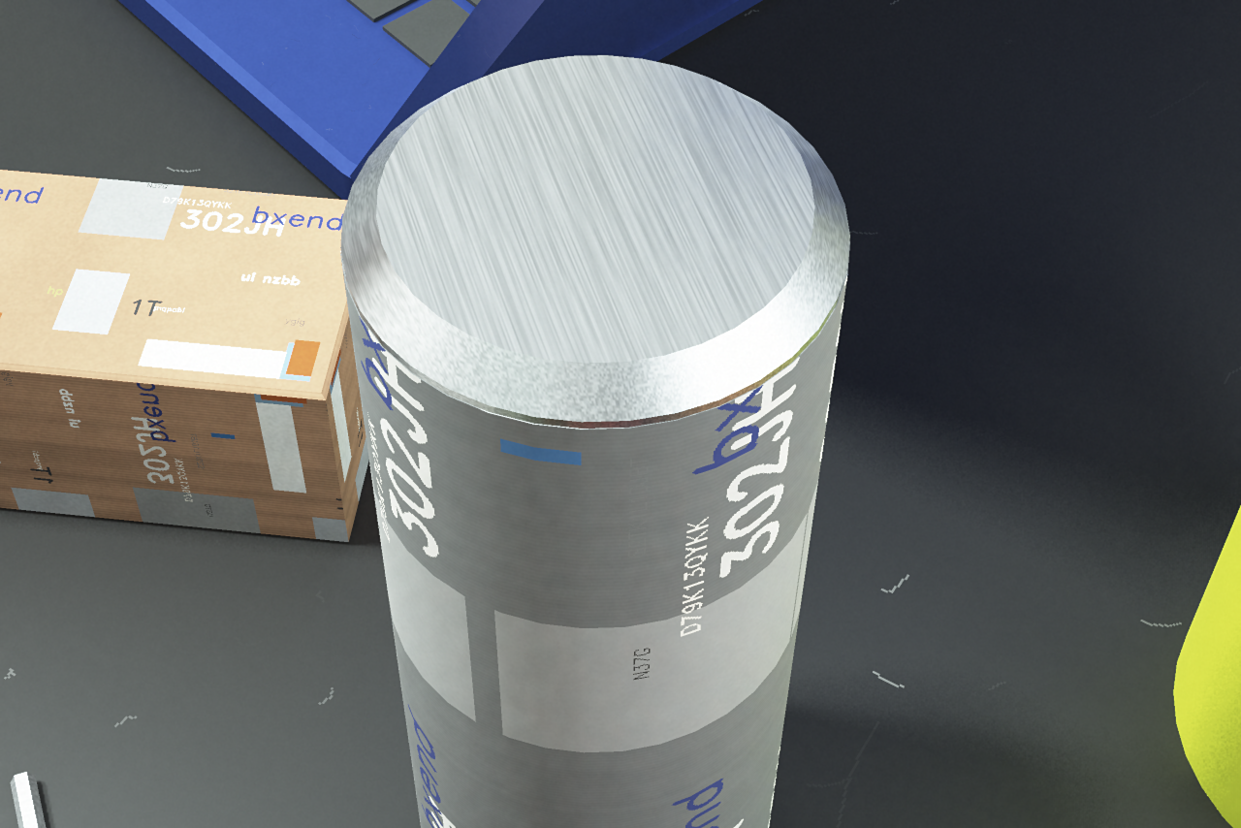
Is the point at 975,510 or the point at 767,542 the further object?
the point at 975,510

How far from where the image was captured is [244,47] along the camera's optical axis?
1.329ft

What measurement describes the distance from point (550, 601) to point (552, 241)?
0.132ft

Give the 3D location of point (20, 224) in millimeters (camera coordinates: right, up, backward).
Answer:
(-101, 32, -334)

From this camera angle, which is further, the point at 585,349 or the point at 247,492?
the point at 247,492

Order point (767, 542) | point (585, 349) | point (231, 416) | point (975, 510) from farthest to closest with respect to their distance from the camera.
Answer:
point (975, 510) > point (231, 416) > point (767, 542) > point (585, 349)

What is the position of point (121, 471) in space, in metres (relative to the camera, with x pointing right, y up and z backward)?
(-0.083, -0.010, -0.331)

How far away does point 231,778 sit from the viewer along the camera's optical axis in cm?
31.1

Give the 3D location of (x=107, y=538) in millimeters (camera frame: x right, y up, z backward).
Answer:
(-88, -21, -341)

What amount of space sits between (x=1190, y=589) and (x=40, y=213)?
0.205m

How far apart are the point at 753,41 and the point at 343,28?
0.287ft

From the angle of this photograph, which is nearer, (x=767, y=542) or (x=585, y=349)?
(x=585, y=349)

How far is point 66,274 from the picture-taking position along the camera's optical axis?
1.070ft

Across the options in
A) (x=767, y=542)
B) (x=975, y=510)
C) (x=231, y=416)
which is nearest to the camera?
(x=767, y=542)

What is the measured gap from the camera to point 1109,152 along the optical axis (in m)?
0.405

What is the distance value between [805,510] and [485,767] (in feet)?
0.181

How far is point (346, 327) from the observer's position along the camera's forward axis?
32.1cm

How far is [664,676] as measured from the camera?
22.7cm

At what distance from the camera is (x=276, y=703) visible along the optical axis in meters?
0.320

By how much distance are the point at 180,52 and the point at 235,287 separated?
112mm

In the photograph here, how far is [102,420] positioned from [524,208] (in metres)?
0.141

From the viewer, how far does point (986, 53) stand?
42.5 cm

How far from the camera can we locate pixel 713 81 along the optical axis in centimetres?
21.5
